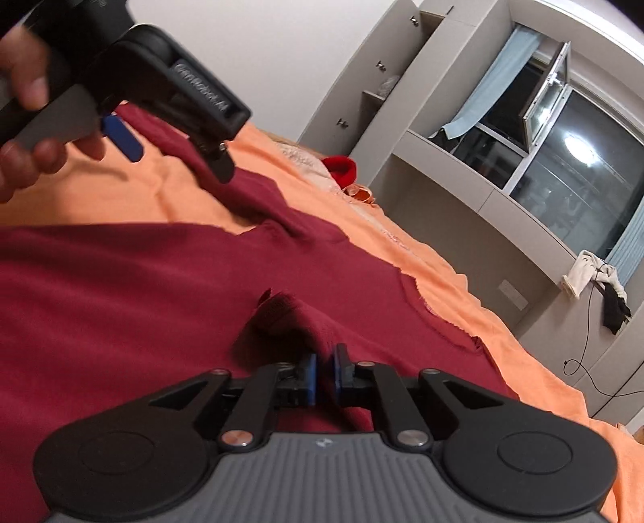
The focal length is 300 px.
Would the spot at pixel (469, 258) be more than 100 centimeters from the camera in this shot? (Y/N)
Y.
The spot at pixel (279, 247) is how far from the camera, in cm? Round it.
31
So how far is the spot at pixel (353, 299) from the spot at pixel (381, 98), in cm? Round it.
208
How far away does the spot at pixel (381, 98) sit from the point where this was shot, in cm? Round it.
185
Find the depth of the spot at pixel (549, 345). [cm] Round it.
126
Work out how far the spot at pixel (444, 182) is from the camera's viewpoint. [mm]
1615
